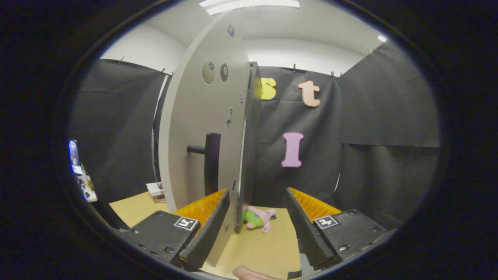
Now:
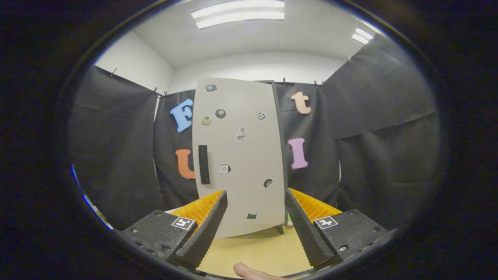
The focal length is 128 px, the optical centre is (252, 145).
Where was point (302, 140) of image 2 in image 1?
[300, 135]
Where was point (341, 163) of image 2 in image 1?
[340, 172]
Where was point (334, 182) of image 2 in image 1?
[328, 191]
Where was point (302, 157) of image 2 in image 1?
[296, 155]
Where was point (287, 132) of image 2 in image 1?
[285, 124]
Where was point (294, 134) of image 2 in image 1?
[292, 127]
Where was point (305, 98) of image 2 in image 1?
[316, 89]
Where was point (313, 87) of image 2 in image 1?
[329, 78]
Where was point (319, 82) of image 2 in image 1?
[336, 74]
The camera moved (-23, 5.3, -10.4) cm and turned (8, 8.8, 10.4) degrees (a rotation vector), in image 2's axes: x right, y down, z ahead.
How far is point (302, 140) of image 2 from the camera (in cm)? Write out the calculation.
Same point in image 1: (300, 135)
Lens distortion: small
Without the rotation = (300, 135) rotated by (-8, -8.8, -10.4) degrees = (278, 147)
Shift in x = 278 - 302 = -24 px
Pixels from centre = 278 - 252 = 26 px
Depth = (focal length * move right - pixels from centre * move ahead) / shift = (128 * (-23) - 26 * (-10.4)) / (-24) = (-2944 - (-270.4)) / (-24) = -2673.6 / (-24) = 111.4 cm
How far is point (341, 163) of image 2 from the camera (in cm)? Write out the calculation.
Same point in image 1: (340, 172)
Lens distortion: too large to triangulate
Depth: about 102.3 cm
